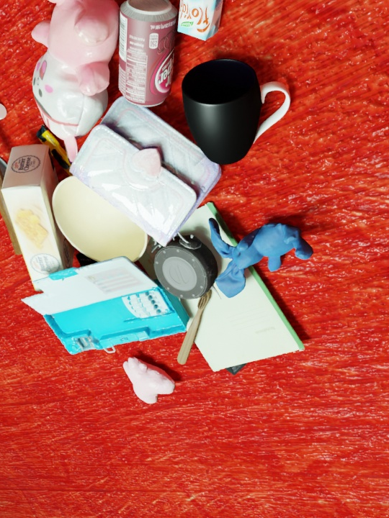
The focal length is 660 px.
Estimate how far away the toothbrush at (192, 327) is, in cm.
101.6
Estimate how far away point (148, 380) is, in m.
1.16
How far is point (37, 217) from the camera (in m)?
0.97
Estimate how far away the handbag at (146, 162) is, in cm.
82.5
